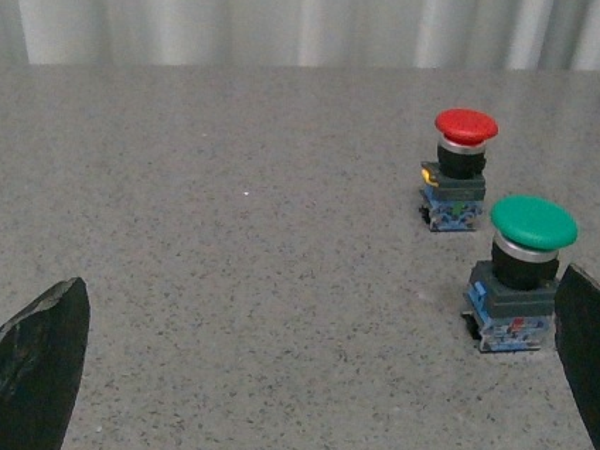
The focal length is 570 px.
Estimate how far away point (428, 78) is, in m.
0.633
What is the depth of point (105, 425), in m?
0.248
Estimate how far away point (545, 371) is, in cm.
27.6
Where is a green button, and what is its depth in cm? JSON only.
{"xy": [532, 221], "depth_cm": 26.0}
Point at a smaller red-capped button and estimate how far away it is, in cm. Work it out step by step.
Position in the image: (466, 128)
Edge pixels: (436, 126), (497, 126)
Size in pixels = 497 − 436 = 61 px
True size ≈ 3.7 cm
Distance from the camera = focal length × true size ÷ size in pixels = 570 × 3.7 ÷ 61 = 34.6 cm
